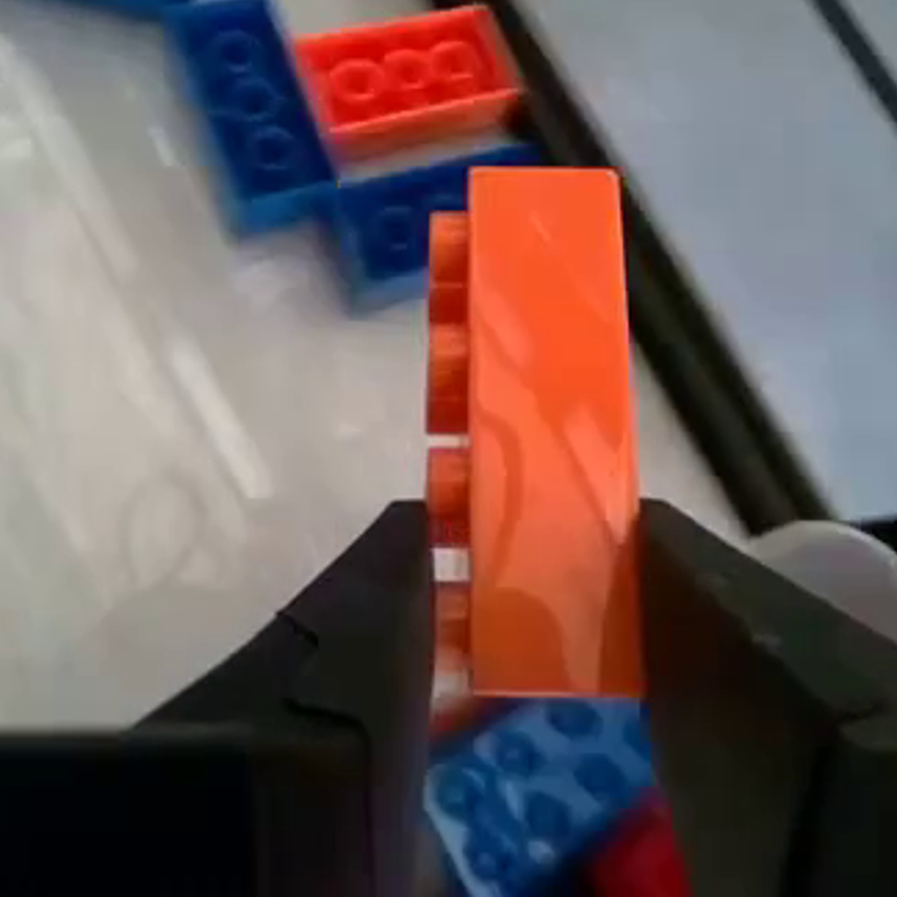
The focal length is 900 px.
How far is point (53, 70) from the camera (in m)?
0.266
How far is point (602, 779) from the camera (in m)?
0.209
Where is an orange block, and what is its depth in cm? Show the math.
Location: (413, 81)
Edge pixels: (314, 100), (507, 62)
Apparent span = √((507 - 314)² + (100 - 62)²) = 197 px
Physical span ≈ 6.2 cm
Distance from the camera = focal length · physical span / apparent span = 900 · 6.2 / 197 = 28.3 cm
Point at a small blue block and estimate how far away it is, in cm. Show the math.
Location: (228, 40)
Edge pixels: (218, 1), (290, 219)
Apparent span = √((290 - 218)² + (219 - 1)²) = 230 px
Physical span ≈ 6.7 cm
Distance from the camera = focal length · physical span / apparent span = 900 · 6.7 / 230 = 26.2 cm
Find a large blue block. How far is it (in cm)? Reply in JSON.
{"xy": [383, 209], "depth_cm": 26.2}
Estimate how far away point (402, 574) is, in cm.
8.4
